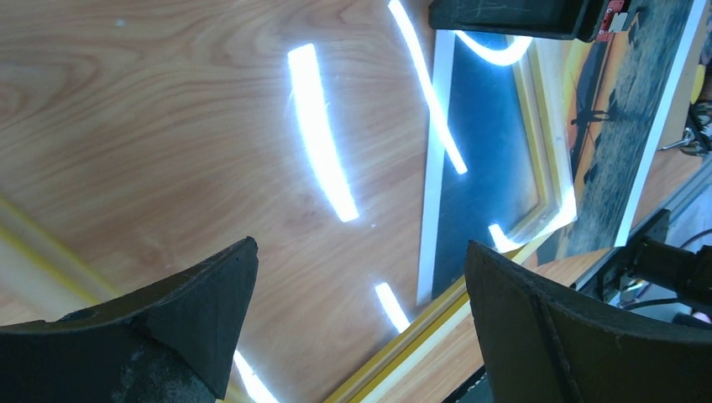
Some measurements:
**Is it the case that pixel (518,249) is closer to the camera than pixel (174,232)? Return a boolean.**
False

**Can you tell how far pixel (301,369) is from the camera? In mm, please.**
266 mm

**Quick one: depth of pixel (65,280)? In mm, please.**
173 mm

